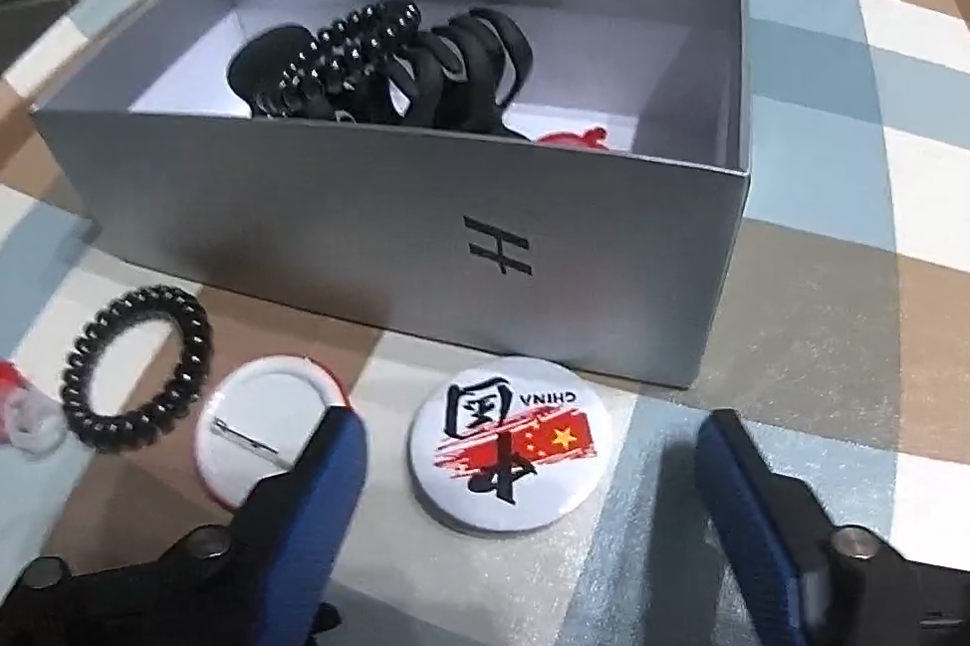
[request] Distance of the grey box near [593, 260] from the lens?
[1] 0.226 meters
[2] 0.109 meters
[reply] 2
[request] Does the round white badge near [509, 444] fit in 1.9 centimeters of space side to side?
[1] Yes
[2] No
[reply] 2
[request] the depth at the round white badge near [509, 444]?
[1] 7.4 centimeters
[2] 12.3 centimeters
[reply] 2
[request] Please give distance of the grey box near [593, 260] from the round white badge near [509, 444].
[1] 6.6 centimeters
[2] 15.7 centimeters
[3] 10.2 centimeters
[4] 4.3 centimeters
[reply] 4
